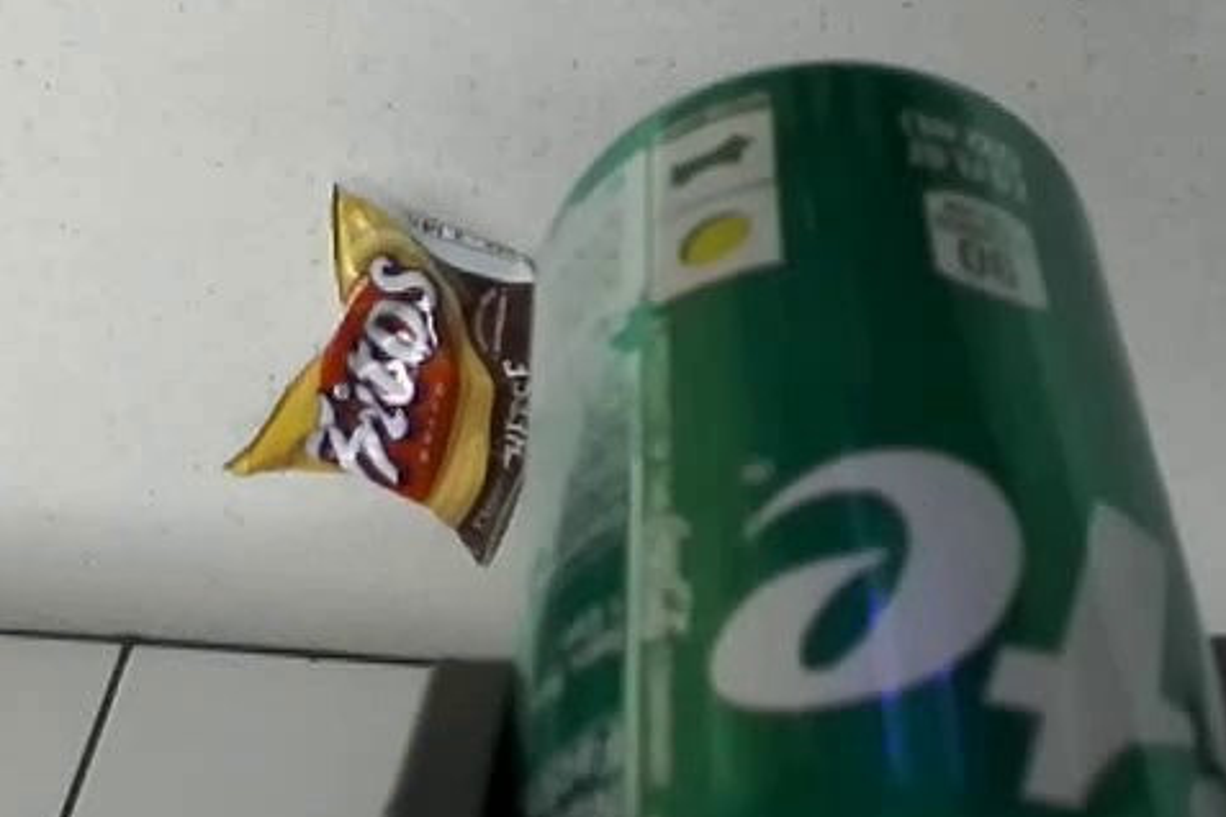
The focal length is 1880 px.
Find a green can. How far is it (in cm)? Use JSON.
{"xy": [875, 738], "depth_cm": 12.7}
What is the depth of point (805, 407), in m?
0.149
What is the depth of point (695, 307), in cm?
16.2
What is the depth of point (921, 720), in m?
0.128
